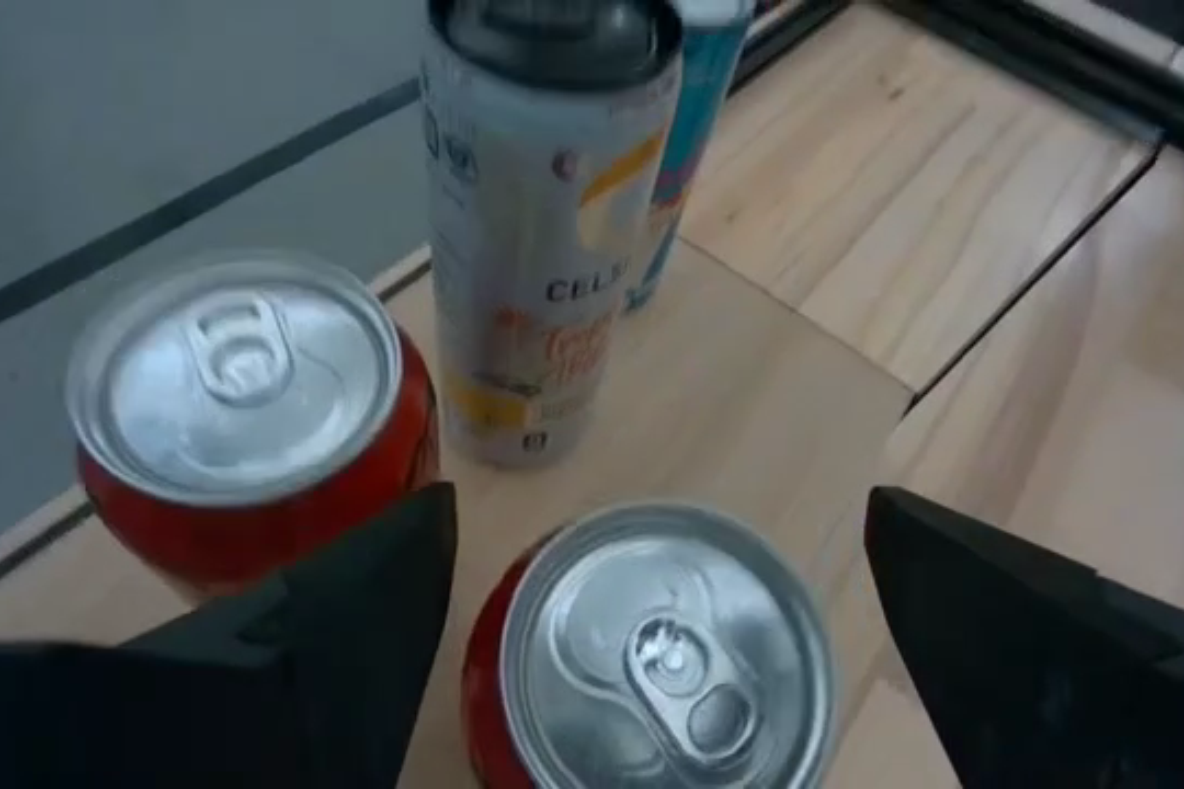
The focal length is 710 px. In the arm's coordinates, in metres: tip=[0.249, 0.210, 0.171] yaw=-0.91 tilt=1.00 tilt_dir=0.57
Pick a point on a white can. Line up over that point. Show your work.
White can: at (547, 220)
Where the gripper would land: (664, 563)
Offset right in the image ~ -0.025 m
Offset up in the image ~ 0.077 m
Image right, in the arm's axes = (cos(yaw), sin(yaw)) = (cos(-0.91), sin(-0.91)) = (0.614, -0.790)
Image up, in the arm's axes = (-sin(yaw), cos(yaw)) = (0.790, 0.614)
Move = offset right * image right + offset up * image up = -0.025 * (0.614, -0.790) + 0.077 * (0.790, 0.614) = (0.045, 0.067) m
New position = tip + move = (0.249, 0.210) + (0.045, 0.067) = (0.294, 0.277) m
Length of the move = sqrt(0.045**2 + 0.067**2) = 0.081 m
Already lined up (within 0.02 m)? 0.081 >= 0.02, so no
